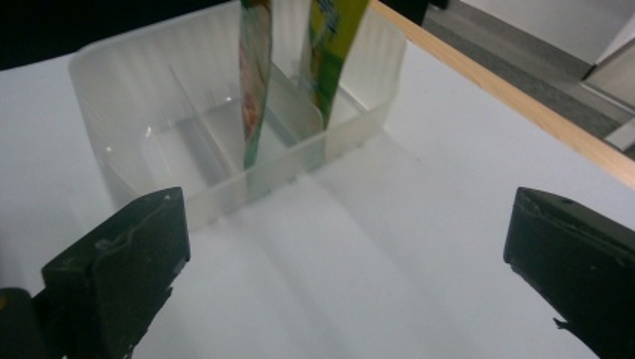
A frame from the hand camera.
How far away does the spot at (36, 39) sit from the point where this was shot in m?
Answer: About 0.979 meters.
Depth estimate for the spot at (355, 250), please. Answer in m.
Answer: About 0.249 meters.
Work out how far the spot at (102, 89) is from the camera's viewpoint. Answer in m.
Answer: About 0.257 meters.
